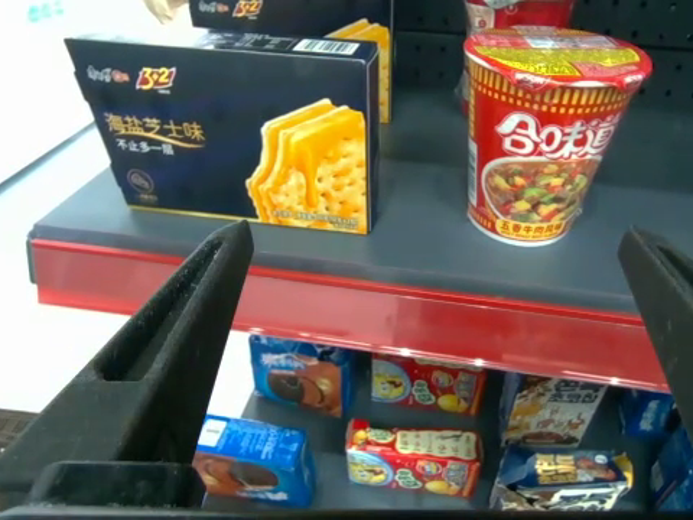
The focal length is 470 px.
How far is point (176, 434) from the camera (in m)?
0.084
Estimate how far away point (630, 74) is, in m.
0.255
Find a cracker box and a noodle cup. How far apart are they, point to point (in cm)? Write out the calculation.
Cracker box: pixel (225, 137), depth ≈ 32.2 cm
Noodle cup: pixel (555, 137), depth ≈ 27.6 cm
Difference across the image ≈ 21.1 cm
Depth difference = 32.2 - 27.6 = 4.6 cm
Total distance = √(difference across the image² + depth difference²) = √(21.1² + 4.6²) = 21.6 cm
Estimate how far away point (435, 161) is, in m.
0.416
